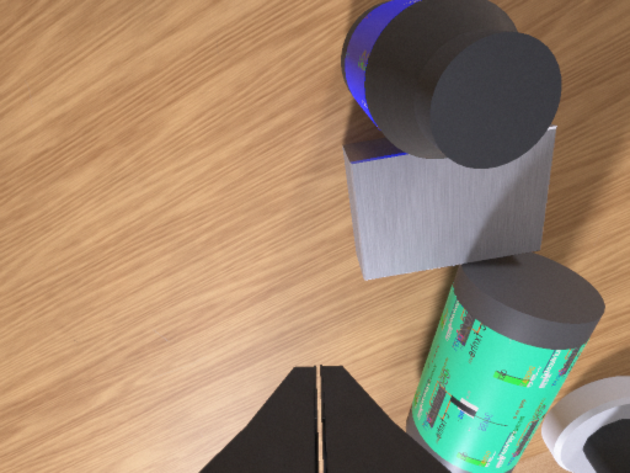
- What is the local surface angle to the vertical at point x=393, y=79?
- 26 degrees
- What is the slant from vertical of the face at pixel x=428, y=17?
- 26 degrees
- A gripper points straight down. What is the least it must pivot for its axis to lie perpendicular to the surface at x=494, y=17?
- 64 degrees
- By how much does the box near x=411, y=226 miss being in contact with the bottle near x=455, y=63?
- 11 millimeters
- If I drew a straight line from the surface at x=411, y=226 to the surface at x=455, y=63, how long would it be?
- 110 millimeters
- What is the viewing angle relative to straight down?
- 29 degrees
